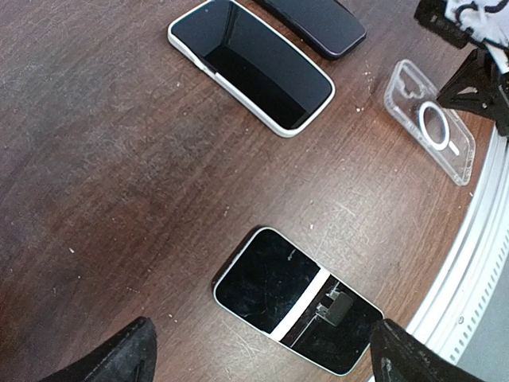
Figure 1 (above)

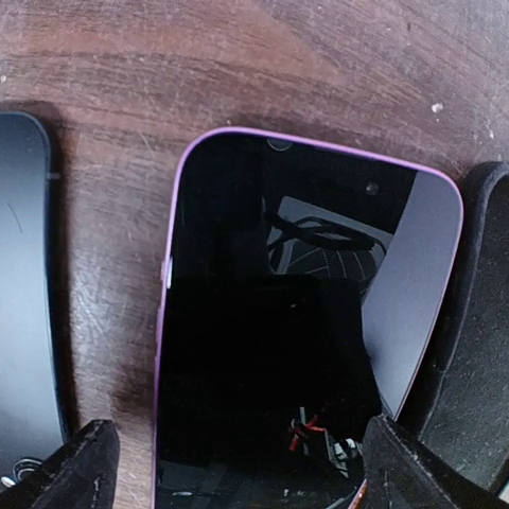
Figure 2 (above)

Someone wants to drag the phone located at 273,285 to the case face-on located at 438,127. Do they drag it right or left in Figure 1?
Right
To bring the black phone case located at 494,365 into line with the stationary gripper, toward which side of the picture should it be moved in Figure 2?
Left
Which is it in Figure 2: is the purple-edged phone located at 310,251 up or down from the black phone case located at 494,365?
Up
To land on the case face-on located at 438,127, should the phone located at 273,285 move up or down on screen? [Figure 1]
Up
